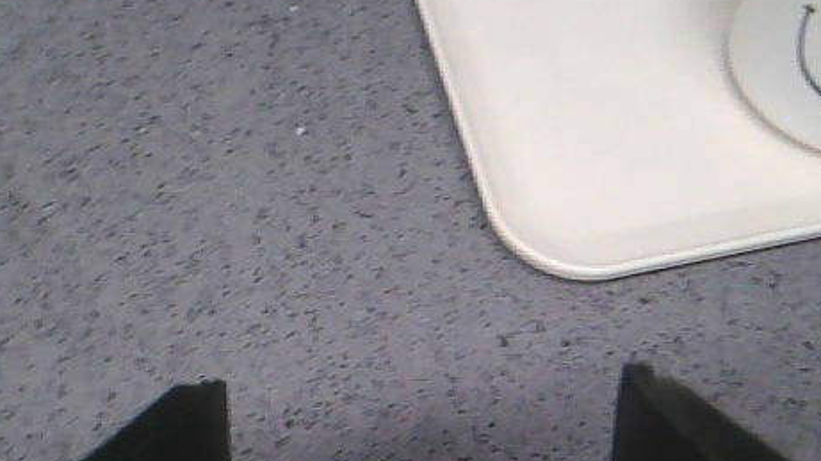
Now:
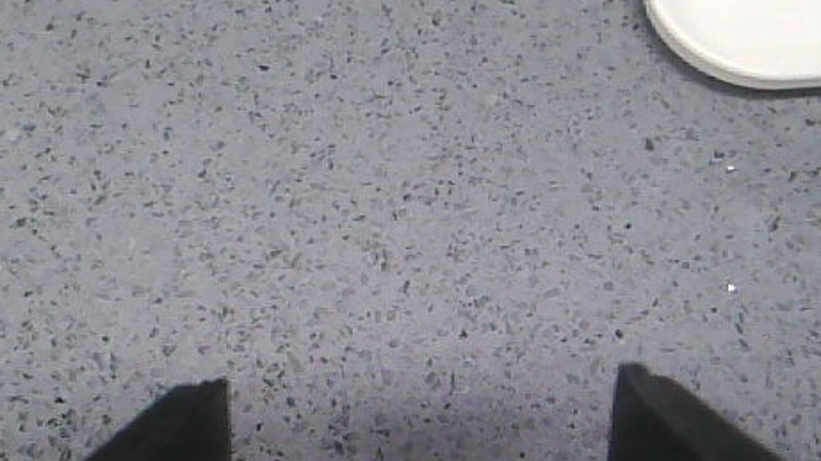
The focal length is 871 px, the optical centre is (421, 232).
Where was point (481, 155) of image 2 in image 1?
[348, 373]
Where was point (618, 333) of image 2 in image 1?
out of view
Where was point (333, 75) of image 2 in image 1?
[208, 311]
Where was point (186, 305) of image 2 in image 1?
out of view
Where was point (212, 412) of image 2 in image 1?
on the gripper
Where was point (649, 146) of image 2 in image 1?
[498, 345]
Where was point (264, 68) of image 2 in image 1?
[143, 312]
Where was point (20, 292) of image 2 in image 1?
out of view
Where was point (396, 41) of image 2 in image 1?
[264, 269]
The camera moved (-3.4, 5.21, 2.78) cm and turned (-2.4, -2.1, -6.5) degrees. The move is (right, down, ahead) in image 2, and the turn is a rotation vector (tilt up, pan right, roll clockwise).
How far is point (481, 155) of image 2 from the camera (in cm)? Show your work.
Match in image 1: (348, 373)
Lens distortion: small
With the camera's turn undone = (348, 373) rotated by (2.4, 2.1, 6.5) degrees = (367, 328)
Disparity in y = 328 − 155 = 173 px
Pixels from centre = 328 − 232 = 96 px
Depth = (focal length × move down − pixels from centre × move ahead) ÷ disparity = (871 × 5.21 − 96 × 2.78) ÷ 173 = (4537.91 − 266.88) ÷ 173 = 4271.03 ÷ 173 = 24.7 cm
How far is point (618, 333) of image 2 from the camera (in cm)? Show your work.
Match in image 1: out of view, so can't triangulate
Depth ≈ 22.7 cm
